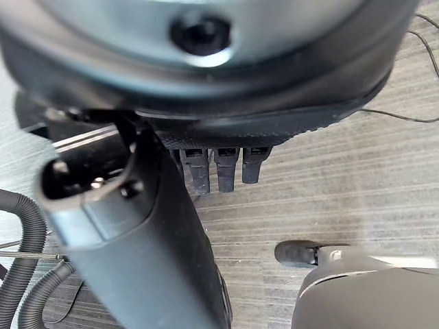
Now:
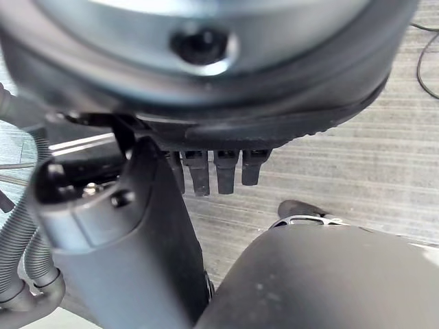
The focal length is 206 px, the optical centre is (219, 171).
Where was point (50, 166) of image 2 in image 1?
on the gripper
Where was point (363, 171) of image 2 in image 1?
[317, 186]
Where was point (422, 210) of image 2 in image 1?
[383, 211]
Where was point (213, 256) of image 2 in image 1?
hidden
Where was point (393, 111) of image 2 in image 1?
[327, 130]
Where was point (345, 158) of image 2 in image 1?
[299, 179]
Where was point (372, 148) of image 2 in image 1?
[319, 165]
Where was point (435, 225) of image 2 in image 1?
[401, 224]
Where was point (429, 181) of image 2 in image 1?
[379, 184]
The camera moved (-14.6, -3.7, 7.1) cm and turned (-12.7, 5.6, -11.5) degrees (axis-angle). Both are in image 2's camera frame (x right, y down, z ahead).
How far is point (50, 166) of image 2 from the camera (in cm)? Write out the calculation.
Same point in image 1: it moves with the camera, so can't triangulate
Estimated depth ≈ 5.3 cm
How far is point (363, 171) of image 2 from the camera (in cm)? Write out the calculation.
Same point in image 1: (317, 186)
Lens distortion: small
With the camera's turn undone = (317, 186) rotated by (12.7, -5.6, 11.5) degrees = (293, 157)
Disparity in x = 293 − 363 = -70 px
Pixels from centre = 293 − 219 = 74 px
Depth = (focal length × move right − pixels from centre × move ahead) ÷ disparity = (206 × (-14.6) − 74 × 7.1) ÷ (-70) = (-3007.6 − 525.4) ÷ (-70) = -3533 ÷ (-70) = 50.5 cm
